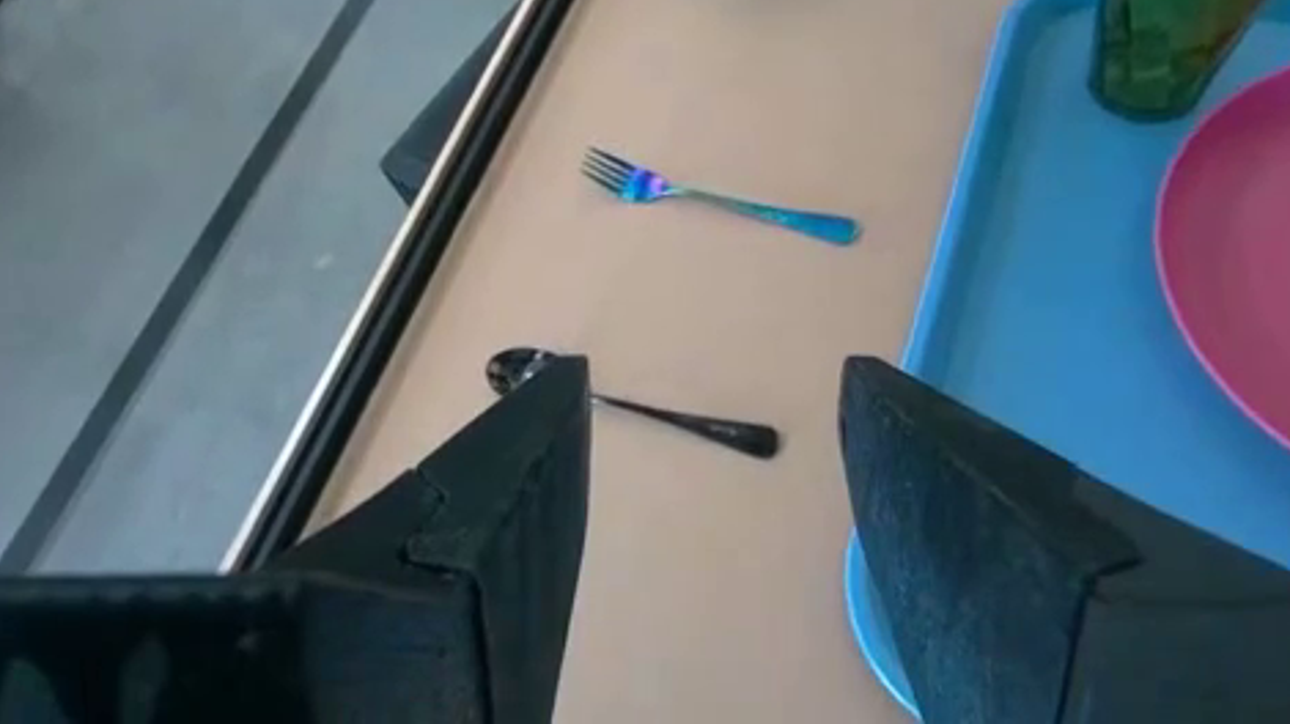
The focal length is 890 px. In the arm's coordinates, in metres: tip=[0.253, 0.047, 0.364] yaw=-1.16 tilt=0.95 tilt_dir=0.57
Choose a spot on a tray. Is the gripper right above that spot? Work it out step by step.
Tray: pixel (1047, 338)
Spot straight below the gripper: (837, 707)
Gap right in the picture ≈ 0.128 m
Gap up in the picture ≈ 0.167 m
Picture right, in the arm's axes = (cos(yaw), sin(yaw)) = (cos(-1.16), sin(-1.16)) = (0.399, -0.917)
Picture up, in the arm's axes = (-sin(yaw), cos(yaw)) = (0.917, 0.399)
Move = gap right × picture right + gap up × picture up = 0.128 × (0.399, -0.917) + 0.167 × (0.917, 0.399) = (0.204, -0.051) m
Goal = tip + move = (0.253, 0.047) + (0.204, -0.051) = (0.457, -0.004) m
Distance to move = √(0.204² + (-0.051)²) = 0.210 m
Lined up (within 0.02 m)? 0.210 ≥ 0.02, so no
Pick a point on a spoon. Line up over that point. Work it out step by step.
Spoon: pixel (747, 437)
Spot straight below the gripper: (837, 707)
Gap right in the picture ≈ -0.033 m
Gap up in the picture ≈ 0.132 m
Picture right, in the arm's axes = (cos(yaw), sin(yaw)) = (cos(-1.16), sin(-1.16)) = (0.399, -0.917)
Picture up, in the arm's axes = (-sin(yaw), cos(yaw)) = (0.917, 0.399)
Move = gap right × picture right + gap up × picture up = -0.033 × (0.399, -0.917) + 0.132 × (0.917, 0.399) = (0.108, 0.083) m
Goal = tip + move = (0.253, 0.047) + (0.108, 0.083) = (0.361, 0.130) m
Distance to move = √(0.108² + 0.083²) = 0.136 m
Lined up to begin with (within 0.02 m)? 0.136 ≥ 0.02, so no
